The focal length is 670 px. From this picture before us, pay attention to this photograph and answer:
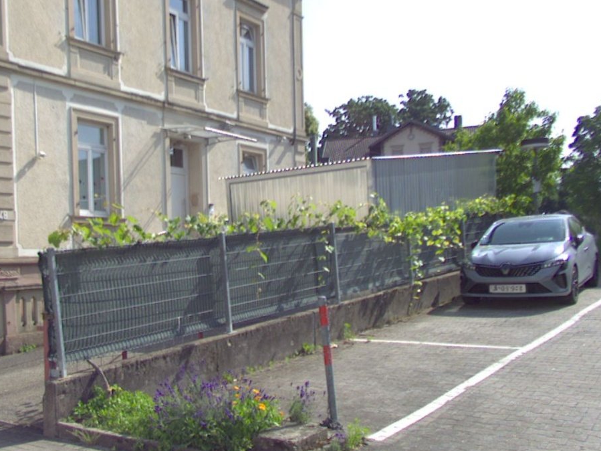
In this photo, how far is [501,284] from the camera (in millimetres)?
11616

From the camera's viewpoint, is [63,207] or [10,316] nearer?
[10,316]

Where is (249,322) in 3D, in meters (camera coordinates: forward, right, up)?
(7.93, -0.61, -1.12)

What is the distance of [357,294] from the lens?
10.2 m

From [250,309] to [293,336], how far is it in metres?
0.78

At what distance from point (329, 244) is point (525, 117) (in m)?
9.74

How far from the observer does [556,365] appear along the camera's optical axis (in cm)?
716

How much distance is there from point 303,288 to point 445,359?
2157 millimetres

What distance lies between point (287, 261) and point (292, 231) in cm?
41

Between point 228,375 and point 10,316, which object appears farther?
point 10,316

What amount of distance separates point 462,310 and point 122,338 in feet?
21.8

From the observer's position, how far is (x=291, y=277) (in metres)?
8.75

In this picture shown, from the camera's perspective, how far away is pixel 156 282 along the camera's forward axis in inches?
262

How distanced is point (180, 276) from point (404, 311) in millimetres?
5230

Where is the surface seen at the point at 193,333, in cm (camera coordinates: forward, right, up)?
(732, -118, -116)

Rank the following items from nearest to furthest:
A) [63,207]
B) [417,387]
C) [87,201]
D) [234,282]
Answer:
[417,387], [234,282], [63,207], [87,201]

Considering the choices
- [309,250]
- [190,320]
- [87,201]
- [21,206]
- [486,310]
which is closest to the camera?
[190,320]

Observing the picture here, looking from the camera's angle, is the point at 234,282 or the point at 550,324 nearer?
the point at 234,282

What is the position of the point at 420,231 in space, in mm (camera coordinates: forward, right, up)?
(11117, 1819, -121)

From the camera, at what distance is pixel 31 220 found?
40.5ft

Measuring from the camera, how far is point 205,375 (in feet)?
23.1

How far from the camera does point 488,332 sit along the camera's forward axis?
9.24 meters

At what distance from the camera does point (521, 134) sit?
17.8 m
